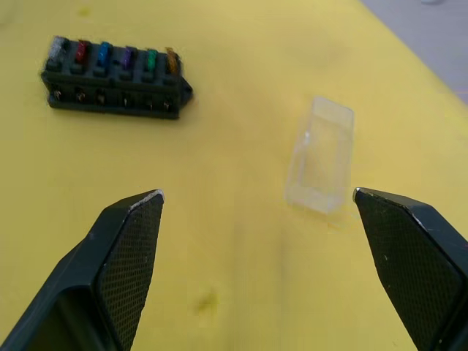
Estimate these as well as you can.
Prompt: What horizontal direction, left or right, takes the small orange-brown fuse at (171, 55) to the black fuse box at (86, 76) in this picture? Answer in JSON.
Response: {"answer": "left"}

Prompt: Is the black fuse box at (86, 76) more than 9 centimeters wide from edge to edge? Answer in JSON.
Response: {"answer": false}

Prompt: Work out the camera-relative left/right, up/down and forward/back move that takes the blue fuse at (104, 50) to the spot where the black fuse box at (86, 76) is. In cm, please. Positive means right and up and forward. Answer in JSON.
Response: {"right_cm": -0.9, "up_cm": -2.0, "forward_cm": -0.6}

